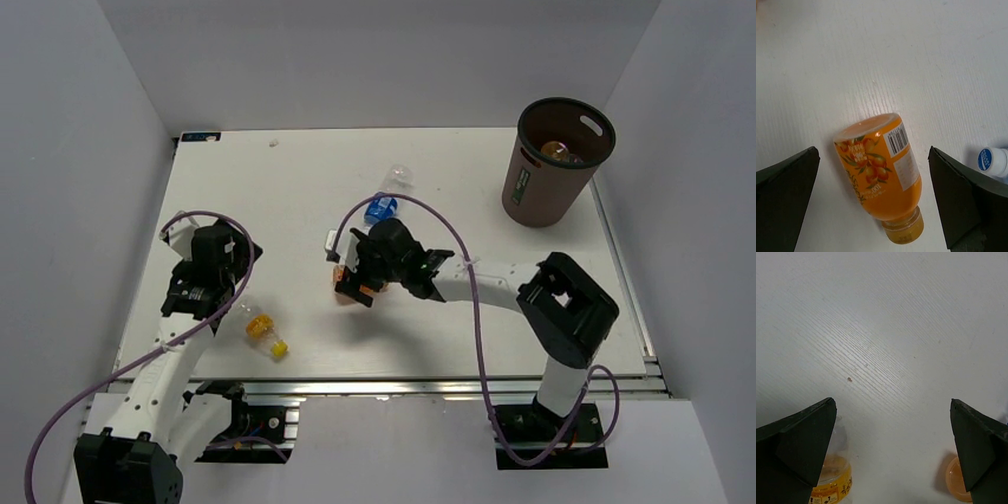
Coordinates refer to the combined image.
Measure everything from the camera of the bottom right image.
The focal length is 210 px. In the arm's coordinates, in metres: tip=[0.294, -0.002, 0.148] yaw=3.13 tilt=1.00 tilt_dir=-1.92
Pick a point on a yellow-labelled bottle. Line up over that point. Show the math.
Yellow-labelled bottle: pixel (832, 483)
Where the gripper would land: (849, 395)
Offset right in the image ≈ -0.028 m
Offset up in the image ≈ -0.088 m
Image right, in the arm's axes = (cos(yaw), sin(yaw)) = (cos(3.13), sin(3.13)) = (-1.000, 0.012)
Image up, in the arm's axes = (-sin(yaw), cos(yaw)) = (-0.012, -1.000)
Move = offset right * image right + offset up * image up = -0.028 * (-1.000, 0.012) + (-0.088) * (-0.012, -1.000) = (0.029, 0.088) m
New position = tip + move = (0.294, -0.002) + (0.029, 0.088) = (0.323, 0.086) m
Length of the move = sqrt(0.029^2 + 0.088^2) = 0.093 m
Lined up to begin with (within 0.02 m)? 0.093 >= 0.02, so no
